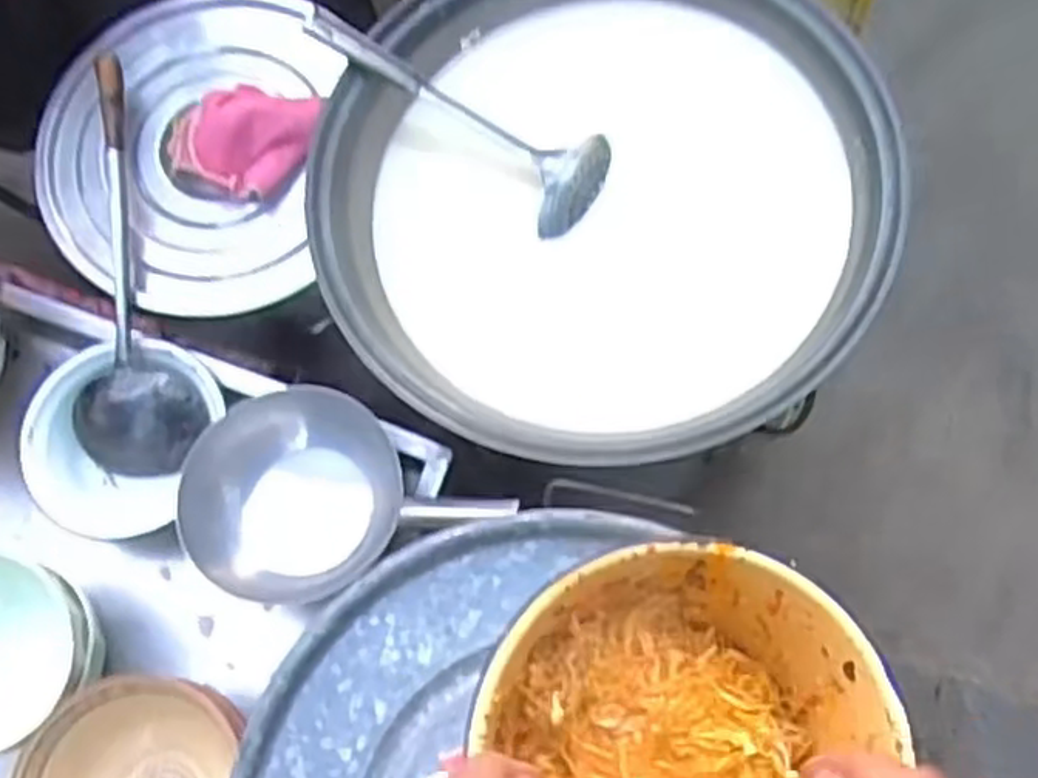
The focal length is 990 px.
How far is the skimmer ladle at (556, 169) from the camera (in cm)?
94.0
